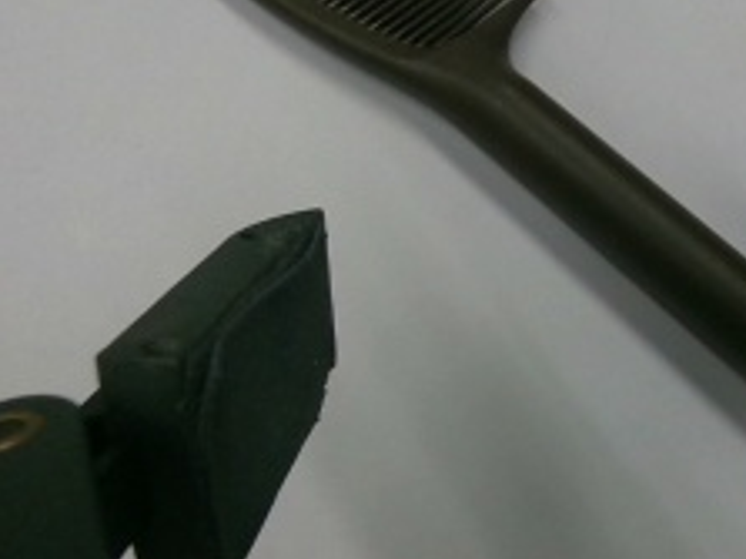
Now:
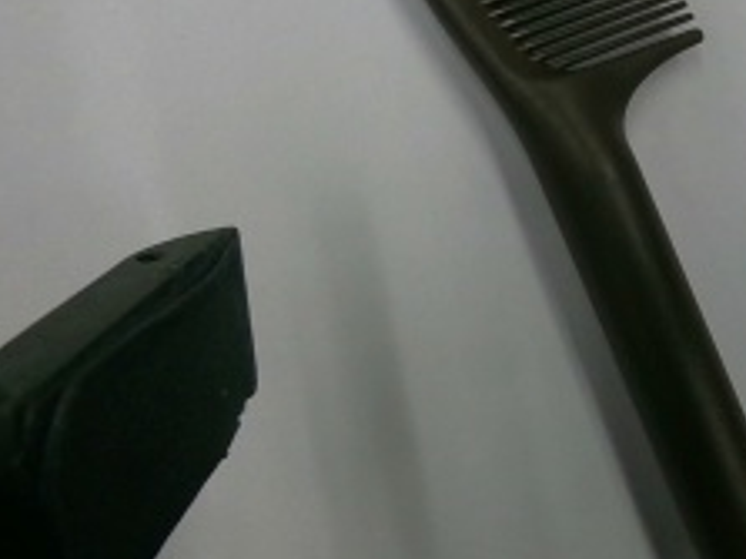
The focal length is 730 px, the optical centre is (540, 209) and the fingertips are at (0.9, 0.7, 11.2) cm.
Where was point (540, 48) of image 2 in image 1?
[412, 31]
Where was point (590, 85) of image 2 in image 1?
[468, 42]
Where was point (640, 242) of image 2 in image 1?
[572, 143]
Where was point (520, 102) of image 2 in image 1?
[416, 74]
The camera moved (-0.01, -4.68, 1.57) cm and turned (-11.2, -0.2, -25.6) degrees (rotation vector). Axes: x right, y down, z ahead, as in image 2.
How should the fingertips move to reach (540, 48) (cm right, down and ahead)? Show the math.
In image 1: (412, 31)
Lens distortion: small
With the camera's turn undone = (412, 31) rotated by (11.2, 0.2, 25.6) degrees = (534, -167)
Shift in y = -167 − 48 = -215 px
Pixels from centre = -167 − 209 = -376 px
Depth = (focal length × move down − pixels from centre × move ahead) / shift = (730 × (-4.68) − (-376) × 1.57) / (-215) = (-3416.4 − (-590.32)) / (-215) = -2826.08 / (-215) = 13.1 cm
Right of the camera = (x − centre x) × depth / focal length = (540 − 540) × 13.1 / 730 = 0.0 cm
Down from the camera = (y − centre y) × depth / focal length = (48 − 209) × 13.1 / 730 = -2.9 cm
Offset = (right, down, depth) − fingertips = (0.0, -2.9, 13.1) − (0.9, 0.7, 11.2) = (-0.9, -3.6, 1.9) cm
Is that point where the fingertips would close? no
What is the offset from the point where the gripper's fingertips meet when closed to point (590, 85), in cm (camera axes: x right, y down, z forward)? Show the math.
In image 1: (468, 42)
Lens distortion: small
With the camera's turn undone = (468, 42) rotated by (11.2, 0.2, 25.6) degrees = (583, -128)
Shift in y = -128 − 85 = -213 px
Pixels from centre = -128 − 209 = -337 px
Depth = (focal length × move down − pixels from centre × move ahead) / shift = (730 × (-4.68) − (-337) × 1.57) / (-213) = (-3416.4 − (-529.09)) / (-213) = -2887.31 / (-213) = 13.6 cm
Right of the camera = (x − centre x) × depth / focal length = (590 − 540) × 13.6 / 730 = 0.9 cm
Down from the camera = (y − centre y) × depth / focal length = (85 − 209) × 13.6 / 730 = -2.3 cm
Offset = (right, down, depth) − fingertips = (0.9, -2.3, 13.6) − (0.9, 0.7, 11.2) = (0.0, -3.0, 2.4) cm
Is that point where the fingertips would close? no
